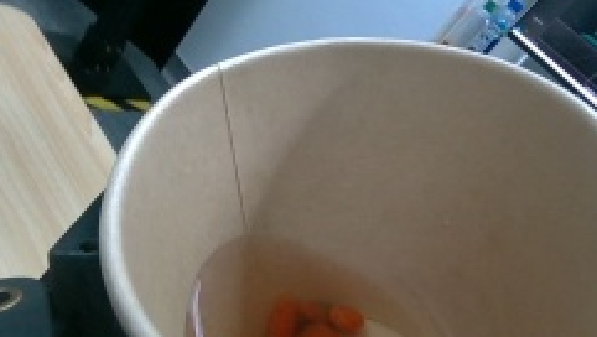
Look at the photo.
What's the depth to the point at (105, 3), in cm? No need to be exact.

Roughly 168 cm from the viewpoint.

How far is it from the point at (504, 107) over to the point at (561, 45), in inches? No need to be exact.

My estimate is 67 in.

